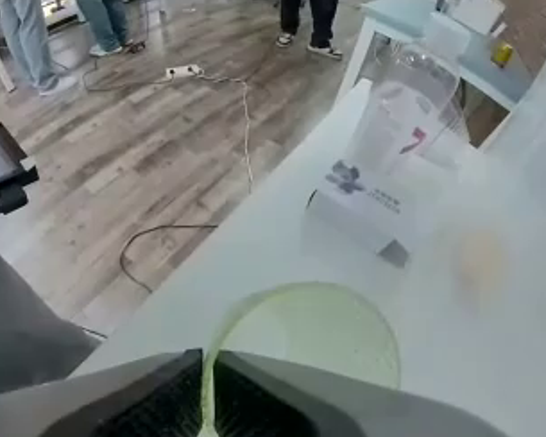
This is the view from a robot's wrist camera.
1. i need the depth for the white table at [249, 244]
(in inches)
~10 in
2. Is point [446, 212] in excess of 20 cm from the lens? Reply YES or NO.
YES
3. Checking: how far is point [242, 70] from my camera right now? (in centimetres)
~179 cm
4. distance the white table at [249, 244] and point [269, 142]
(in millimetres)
~1263 mm
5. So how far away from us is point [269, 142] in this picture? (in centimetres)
~144 cm
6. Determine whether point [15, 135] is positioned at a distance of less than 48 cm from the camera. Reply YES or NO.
NO
